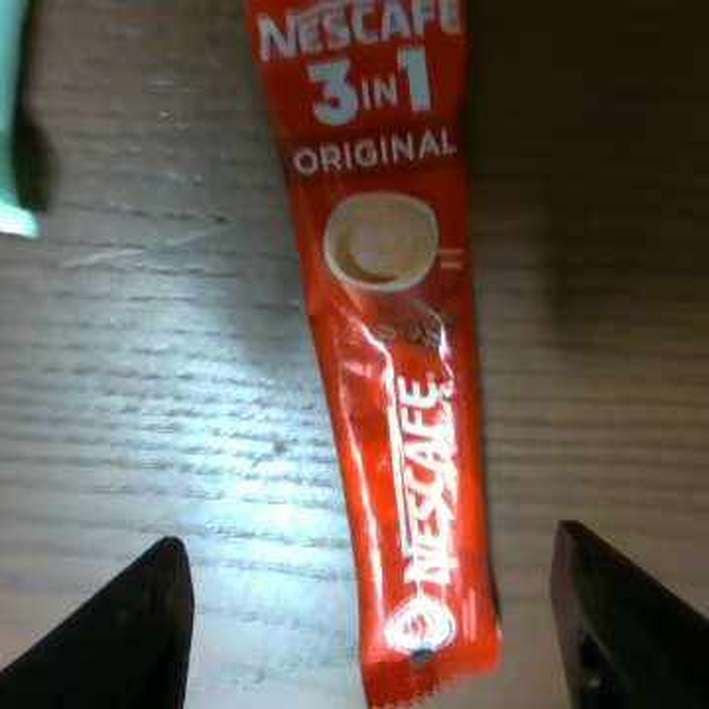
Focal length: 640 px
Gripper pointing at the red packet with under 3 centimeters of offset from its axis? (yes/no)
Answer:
No
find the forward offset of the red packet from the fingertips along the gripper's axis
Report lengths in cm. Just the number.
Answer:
3.4
